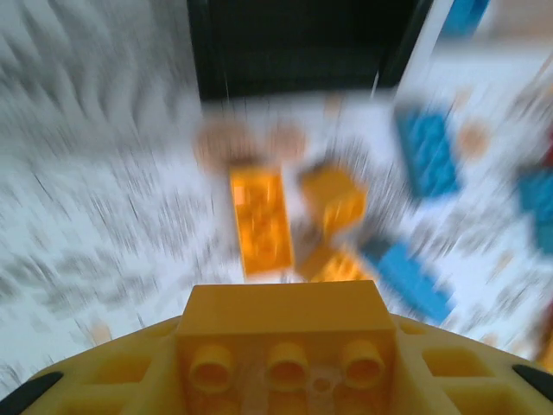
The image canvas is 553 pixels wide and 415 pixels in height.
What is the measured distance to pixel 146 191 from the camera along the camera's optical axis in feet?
0.69

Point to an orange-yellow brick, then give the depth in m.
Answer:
[285, 324], 0.075 m

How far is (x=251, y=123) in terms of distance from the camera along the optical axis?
0.732 feet

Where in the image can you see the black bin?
[303,42]

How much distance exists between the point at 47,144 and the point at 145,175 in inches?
2.31

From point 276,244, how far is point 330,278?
0.04m

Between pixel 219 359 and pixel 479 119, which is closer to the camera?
pixel 219 359

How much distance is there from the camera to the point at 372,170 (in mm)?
242

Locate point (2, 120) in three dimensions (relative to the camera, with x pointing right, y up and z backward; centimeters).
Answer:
(-16.1, 5.1, -19.4)

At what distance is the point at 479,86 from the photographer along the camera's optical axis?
255 mm

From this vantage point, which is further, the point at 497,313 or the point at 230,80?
the point at 497,313

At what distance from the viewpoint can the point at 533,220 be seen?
0.878 feet

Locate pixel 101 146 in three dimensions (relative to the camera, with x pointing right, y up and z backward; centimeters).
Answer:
(-10.9, 3.8, -20.5)

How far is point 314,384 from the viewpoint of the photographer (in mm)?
76

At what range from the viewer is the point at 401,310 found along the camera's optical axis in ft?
0.81

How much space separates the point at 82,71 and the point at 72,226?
9.4 centimetres

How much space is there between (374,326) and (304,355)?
0.055 ft

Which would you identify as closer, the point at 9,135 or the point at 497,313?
the point at 9,135

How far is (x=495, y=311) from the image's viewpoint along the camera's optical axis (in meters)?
0.27
